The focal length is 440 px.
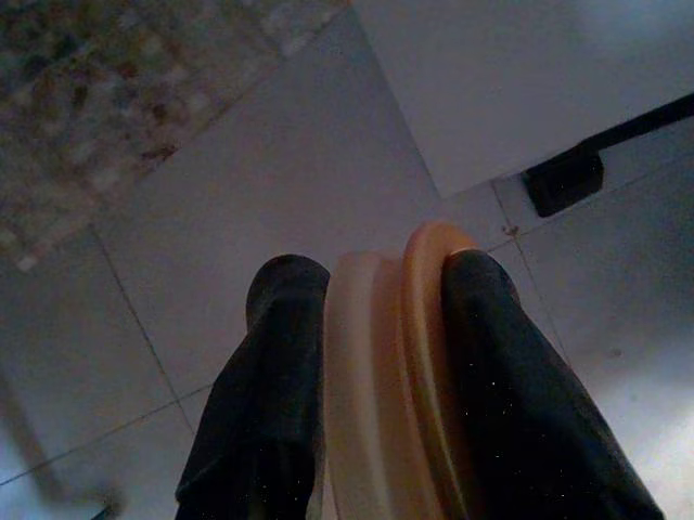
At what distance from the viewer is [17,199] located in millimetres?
486

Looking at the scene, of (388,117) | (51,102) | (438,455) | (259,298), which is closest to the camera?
(438,455)

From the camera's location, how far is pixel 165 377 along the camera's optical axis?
61.1 cm

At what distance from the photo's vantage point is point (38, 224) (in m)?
0.499

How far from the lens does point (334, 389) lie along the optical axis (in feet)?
0.224

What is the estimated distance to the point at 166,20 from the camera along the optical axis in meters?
0.476

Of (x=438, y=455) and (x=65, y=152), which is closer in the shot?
(x=438, y=455)

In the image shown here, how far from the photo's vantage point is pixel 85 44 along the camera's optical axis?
0.465m

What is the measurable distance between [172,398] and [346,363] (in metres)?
0.625

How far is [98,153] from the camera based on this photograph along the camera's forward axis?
1.616ft

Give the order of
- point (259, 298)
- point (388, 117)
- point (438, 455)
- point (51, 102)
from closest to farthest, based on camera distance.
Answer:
point (438, 455)
point (259, 298)
point (51, 102)
point (388, 117)

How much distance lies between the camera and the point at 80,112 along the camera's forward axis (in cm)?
48.0

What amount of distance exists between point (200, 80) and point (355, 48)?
0.206 m

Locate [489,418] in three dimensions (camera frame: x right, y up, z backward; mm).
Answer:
(19, -22, -61)

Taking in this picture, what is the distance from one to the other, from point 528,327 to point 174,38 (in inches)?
21.02

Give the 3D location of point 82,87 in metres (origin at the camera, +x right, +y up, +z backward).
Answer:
(-0.291, 0.187, -0.475)

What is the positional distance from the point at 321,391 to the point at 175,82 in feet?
1.706

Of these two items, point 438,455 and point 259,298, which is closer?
point 438,455

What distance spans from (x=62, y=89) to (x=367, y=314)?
1.776 ft

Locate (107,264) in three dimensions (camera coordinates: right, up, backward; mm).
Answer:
(-308, -7, -555)

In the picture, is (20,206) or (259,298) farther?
(20,206)

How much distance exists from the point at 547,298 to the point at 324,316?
2.198 ft

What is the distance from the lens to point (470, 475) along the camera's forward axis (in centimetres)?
6.1
